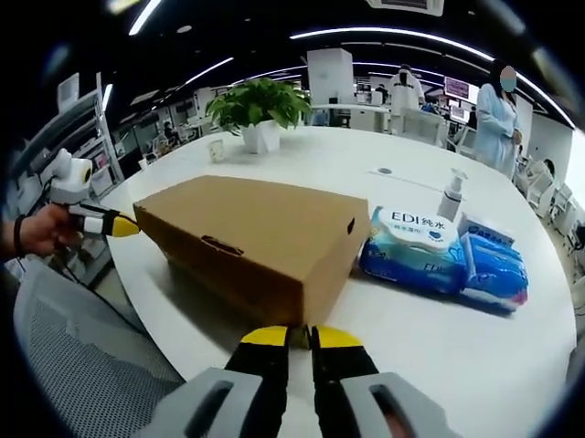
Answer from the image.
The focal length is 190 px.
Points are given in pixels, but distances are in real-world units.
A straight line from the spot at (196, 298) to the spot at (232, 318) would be sixty-eight millimetres long.
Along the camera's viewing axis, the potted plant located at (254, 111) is four hundred ninety millimetres out.
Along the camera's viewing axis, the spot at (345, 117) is three thousand six hundred forty-six millimetres out.
